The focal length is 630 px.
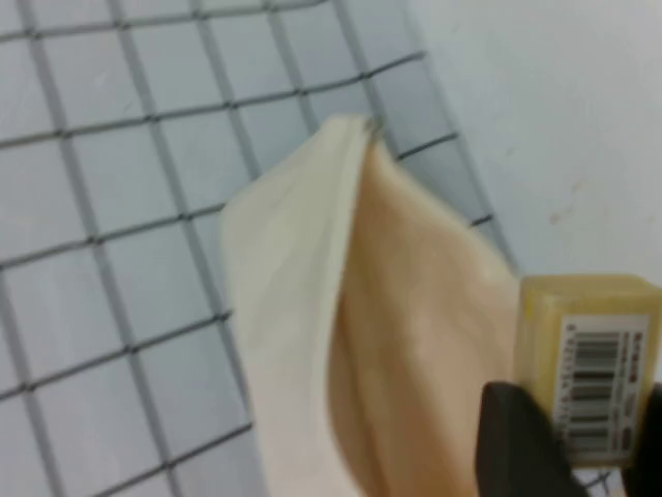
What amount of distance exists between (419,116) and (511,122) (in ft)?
0.192

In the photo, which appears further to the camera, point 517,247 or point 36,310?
point 517,247

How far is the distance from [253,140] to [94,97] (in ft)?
0.272

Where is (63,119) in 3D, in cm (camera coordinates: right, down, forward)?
(-13.0, -7.0, 31.0)

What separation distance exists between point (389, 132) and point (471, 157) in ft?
0.177

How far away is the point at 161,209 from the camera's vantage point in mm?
317

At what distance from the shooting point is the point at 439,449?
0.984 feet

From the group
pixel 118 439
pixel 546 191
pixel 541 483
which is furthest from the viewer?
pixel 546 191

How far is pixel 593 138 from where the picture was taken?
0.985 ft

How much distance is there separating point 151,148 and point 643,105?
0.232 meters

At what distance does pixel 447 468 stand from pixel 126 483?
0.146 metres

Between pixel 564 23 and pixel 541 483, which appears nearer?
pixel 541 483

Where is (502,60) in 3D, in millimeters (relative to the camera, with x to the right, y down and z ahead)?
(97, -113, 353)

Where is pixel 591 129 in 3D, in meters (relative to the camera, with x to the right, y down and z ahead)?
(0.124, -0.063, 0.300)

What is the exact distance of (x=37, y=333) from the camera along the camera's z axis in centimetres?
28.1

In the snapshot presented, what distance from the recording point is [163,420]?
29.1 cm

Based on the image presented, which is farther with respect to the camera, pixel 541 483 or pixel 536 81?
pixel 536 81

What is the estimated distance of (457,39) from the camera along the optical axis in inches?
15.15

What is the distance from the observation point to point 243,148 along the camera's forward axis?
0.343m

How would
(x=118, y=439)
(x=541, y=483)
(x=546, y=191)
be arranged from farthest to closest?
(x=546, y=191) > (x=118, y=439) > (x=541, y=483)

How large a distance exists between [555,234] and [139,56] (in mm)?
240

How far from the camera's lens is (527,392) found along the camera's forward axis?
11.1 cm

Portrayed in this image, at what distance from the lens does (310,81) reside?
370 millimetres
